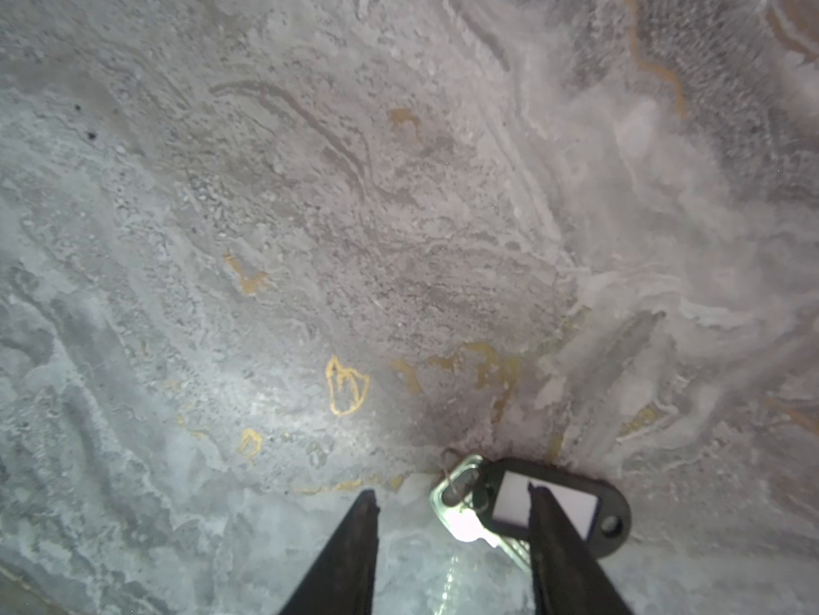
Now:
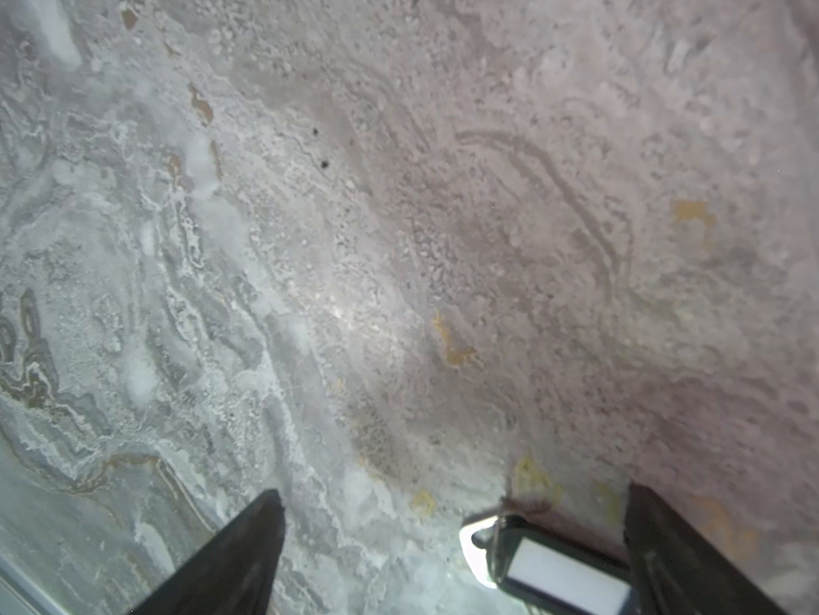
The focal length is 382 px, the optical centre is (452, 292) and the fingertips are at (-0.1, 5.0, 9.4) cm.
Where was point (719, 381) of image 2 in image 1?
[457, 242]
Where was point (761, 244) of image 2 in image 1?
[454, 130]
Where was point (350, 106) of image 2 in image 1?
[109, 80]
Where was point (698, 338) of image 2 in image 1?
[434, 212]
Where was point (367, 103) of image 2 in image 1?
[125, 75]
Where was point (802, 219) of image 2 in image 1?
[473, 107]
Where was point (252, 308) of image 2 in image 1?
[34, 297]
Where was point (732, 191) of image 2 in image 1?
[424, 96]
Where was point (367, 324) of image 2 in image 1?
[161, 278]
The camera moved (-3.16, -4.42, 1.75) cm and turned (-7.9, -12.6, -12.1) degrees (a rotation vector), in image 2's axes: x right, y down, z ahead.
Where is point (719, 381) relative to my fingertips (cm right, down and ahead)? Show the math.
Match in image 1: (457, 242)
Lens distortion: small
Corrected for the turn = (457, 242) rotated by (7.9, 12.6, 12.1) degrees = (560, 196)
Shift in y = 196 - 381 = -185 px
Pixels from centre = 196 - 292 = -96 px
Depth = (focal length · move down - pixels from centre · move ahead) / shift = (382 · (-4.42) - (-96) · 1.75) / (-185) = (-1688.44 - (-168)) / (-185) = -1520.44 / (-185) = 8.2 cm
Right of the camera = (x - centre x) · depth / focal length = (719 - 452) · 8.2 / 382 = 5.7 cm
Down from the camera = (y - centre y) · depth / focal length = (381 - 292) · 8.2 / 382 = 1.9 cm
From the fingertips = (right, down, depth) - fingertips = (5.7, 1.9, 8.2) - (-0.1, 5.0, 9.4) = (5.8, -3.1, -1.2) cm
Between the fingers? no
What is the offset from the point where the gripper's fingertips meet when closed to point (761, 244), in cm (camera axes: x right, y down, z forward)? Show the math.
Match in image 1: (454, 130)
Lens distortion: small
Corrected for the turn = (454, 130) rotated by (7.9, 12.6, 12.1) degrees = (587, 70)
Shift in x = 587 - 761 = -174 px
Pixels from centre = 587 - 452 = 135 px
Depth = (focal length · move right - pixels from centre · move ahead) / shift = (382 · (-3.16) - 135 · 1.75) / (-174) = (-1207.12 - 236.25) / (-174) = -1443.37 / (-174) = 8.3 cm
Right of the camera = (x - centre x) · depth / focal length = (761 - 452) · 8.3 / 382 = 6.7 cm
Down from the camera = (y - centre y) · depth / focal length = (244 - 292) · 8.3 / 382 = -1.0 cm
From the fingertips = (right, down, depth) - fingertips = (6.7, -1.0, 8.3) - (-0.1, 5.0, 9.4) = (6.8, -6.0, -1.1) cm
Between the fingers? no
